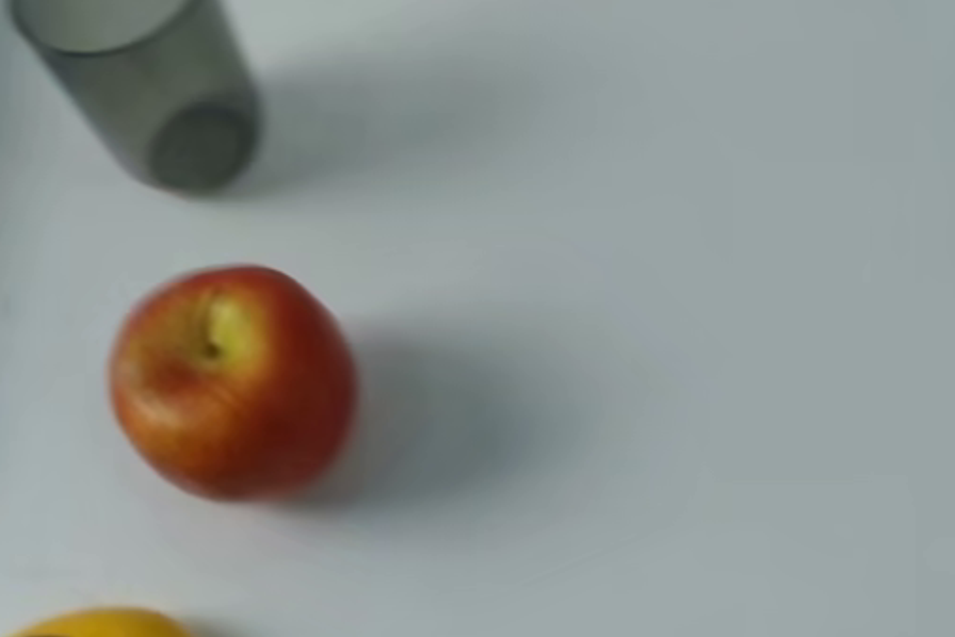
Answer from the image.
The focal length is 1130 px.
If this picture were rotated 90 degrees clockwise, which of the grey translucent cup or the red apple would be further left?
the red apple

If I pad the canvas so the grey translucent cup ends up centred, which side needs no padding, right or left?
right

